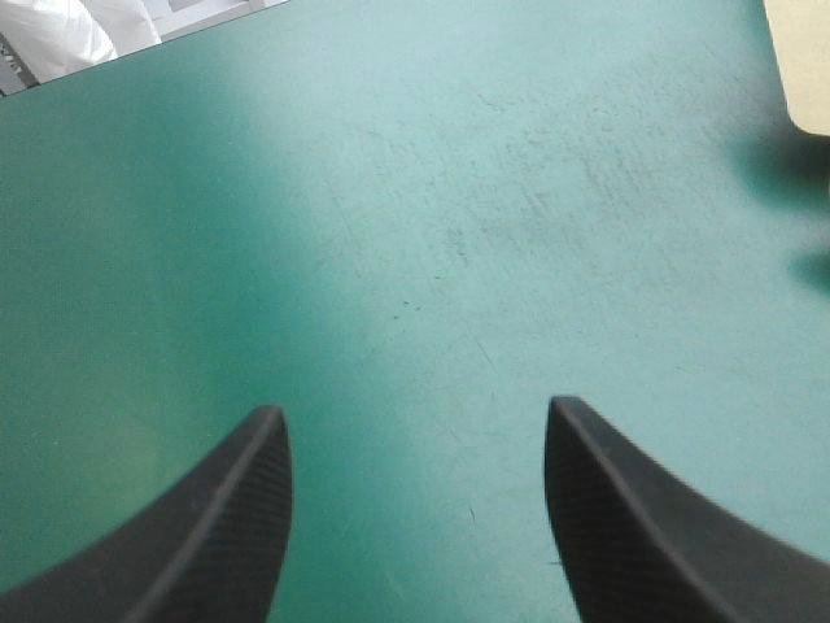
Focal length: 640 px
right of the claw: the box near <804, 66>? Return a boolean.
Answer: true
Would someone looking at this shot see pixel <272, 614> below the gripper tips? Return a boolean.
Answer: true
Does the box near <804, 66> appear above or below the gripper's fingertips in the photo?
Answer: above
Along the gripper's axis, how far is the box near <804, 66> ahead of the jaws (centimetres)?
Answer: about 35.2 centimetres
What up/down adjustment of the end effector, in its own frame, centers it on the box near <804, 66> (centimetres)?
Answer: up 5.2 centimetres
